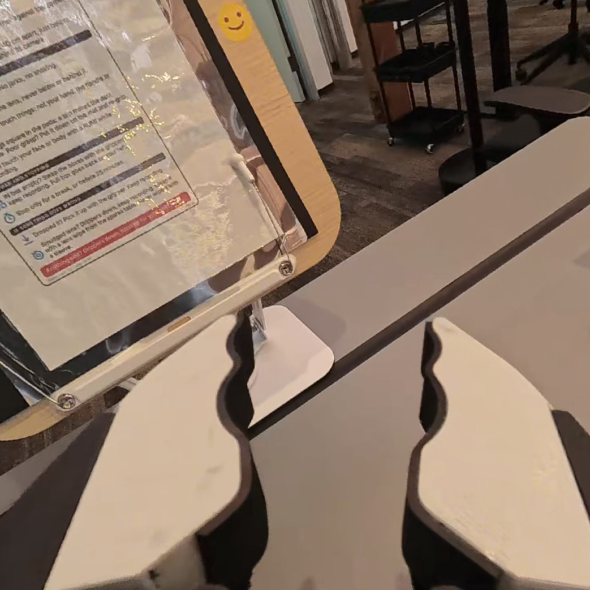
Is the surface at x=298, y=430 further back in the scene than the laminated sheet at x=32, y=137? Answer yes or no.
Yes
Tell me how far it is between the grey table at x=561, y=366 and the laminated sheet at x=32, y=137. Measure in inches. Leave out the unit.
17.0
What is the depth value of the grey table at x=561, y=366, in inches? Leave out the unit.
14.2
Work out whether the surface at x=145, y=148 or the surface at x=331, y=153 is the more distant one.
surface at x=331, y=153
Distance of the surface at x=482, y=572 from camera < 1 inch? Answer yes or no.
No
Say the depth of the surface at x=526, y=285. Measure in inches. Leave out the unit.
17.9
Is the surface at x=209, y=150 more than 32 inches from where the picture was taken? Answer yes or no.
No
